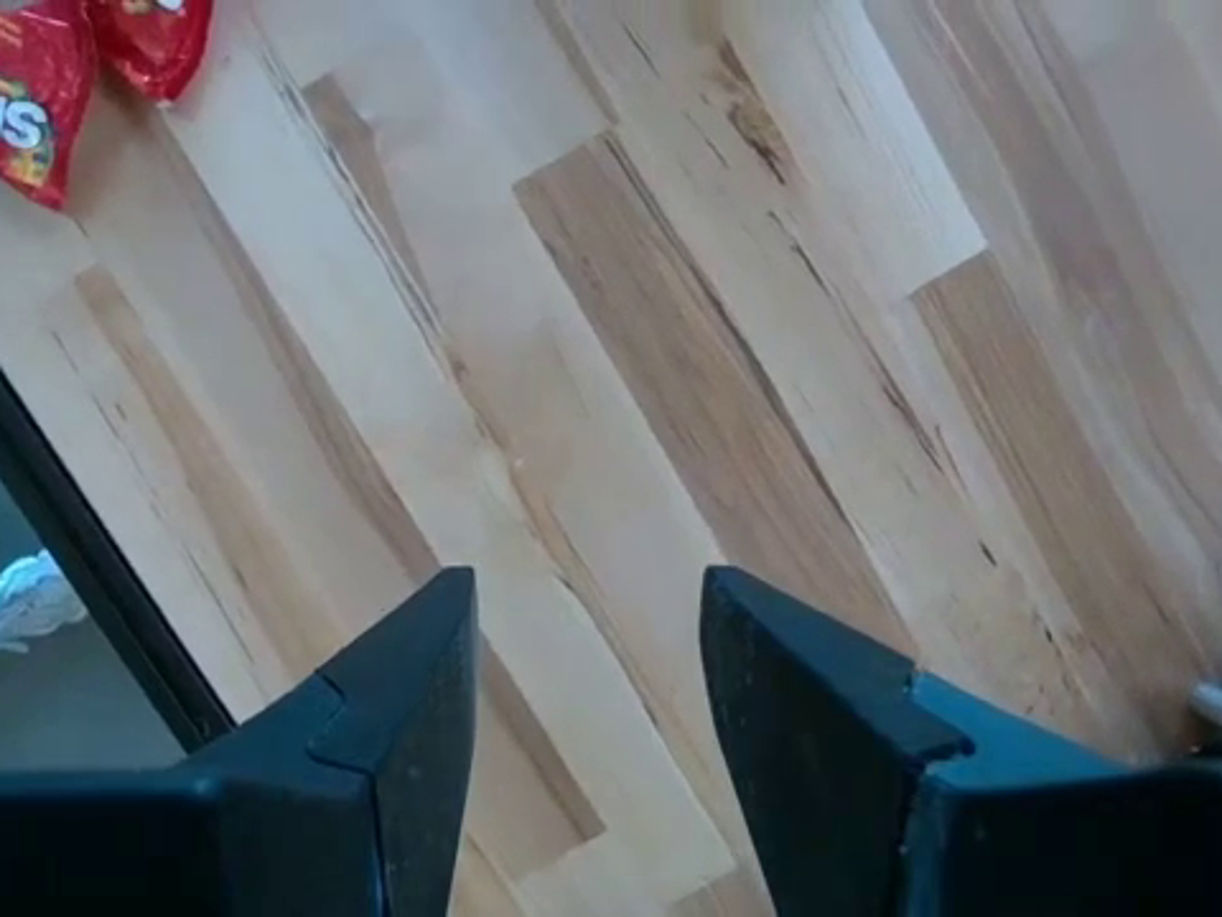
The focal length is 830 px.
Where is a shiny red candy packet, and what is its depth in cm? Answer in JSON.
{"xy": [154, 52], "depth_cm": 26.3}
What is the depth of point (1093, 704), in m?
0.30
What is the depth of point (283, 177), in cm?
27.8
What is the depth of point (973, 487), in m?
0.29
